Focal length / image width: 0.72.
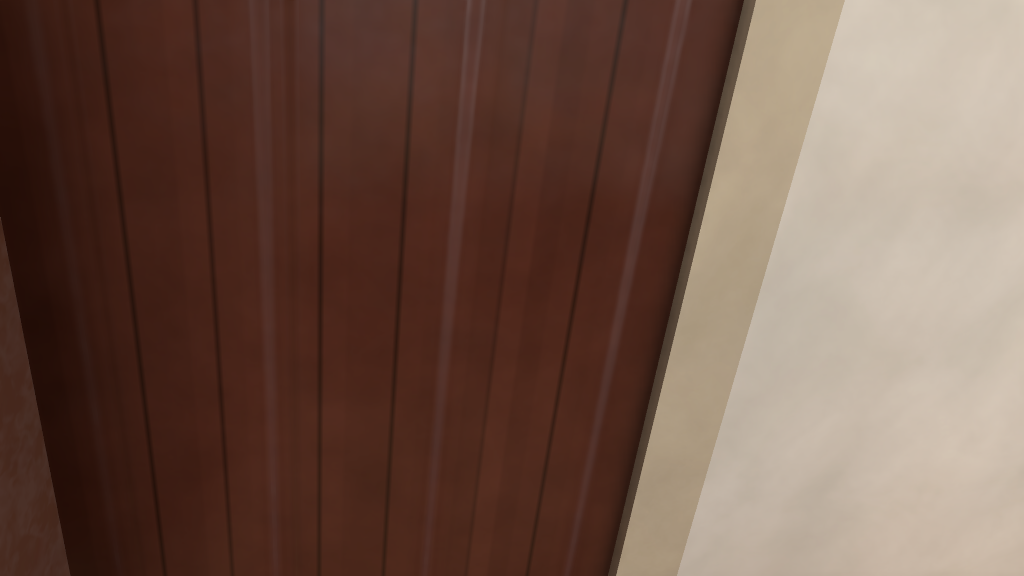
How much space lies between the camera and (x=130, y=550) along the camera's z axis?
1.68 metres

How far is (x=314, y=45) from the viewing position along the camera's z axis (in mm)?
1234

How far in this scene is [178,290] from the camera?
1407mm

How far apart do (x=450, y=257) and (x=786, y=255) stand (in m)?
0.65

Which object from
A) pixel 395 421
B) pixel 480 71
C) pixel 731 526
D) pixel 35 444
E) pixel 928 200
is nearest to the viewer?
pixel 35 444

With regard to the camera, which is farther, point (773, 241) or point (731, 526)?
point (731, 526)

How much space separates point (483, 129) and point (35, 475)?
34.89 inches

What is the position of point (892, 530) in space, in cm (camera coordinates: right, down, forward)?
(91.4, 58.3, 177.5)

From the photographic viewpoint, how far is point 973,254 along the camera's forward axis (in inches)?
57.25

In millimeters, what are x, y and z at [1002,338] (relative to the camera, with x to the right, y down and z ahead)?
(1029, 106, 1551)

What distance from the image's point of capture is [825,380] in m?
1.56

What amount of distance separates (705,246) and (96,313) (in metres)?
1.17

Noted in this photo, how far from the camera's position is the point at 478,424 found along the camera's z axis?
5.267ft

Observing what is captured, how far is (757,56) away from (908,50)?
265 millimetres

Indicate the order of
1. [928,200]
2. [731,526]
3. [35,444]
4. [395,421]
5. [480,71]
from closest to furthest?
[35,444] → [480,71] → [928,200] → [395,421] → [731,526]

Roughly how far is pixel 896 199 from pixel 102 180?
4.743 feet

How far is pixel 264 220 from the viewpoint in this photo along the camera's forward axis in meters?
1.36

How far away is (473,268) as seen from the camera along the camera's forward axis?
4.724ft

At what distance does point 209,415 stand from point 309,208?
516 mm

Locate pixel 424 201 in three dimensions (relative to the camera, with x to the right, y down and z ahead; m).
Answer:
(-0.162, -0.160, 1.371)

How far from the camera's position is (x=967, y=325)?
1.53 metres

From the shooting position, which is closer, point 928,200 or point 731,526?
point 928,200

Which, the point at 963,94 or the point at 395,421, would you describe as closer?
the point at 963,94
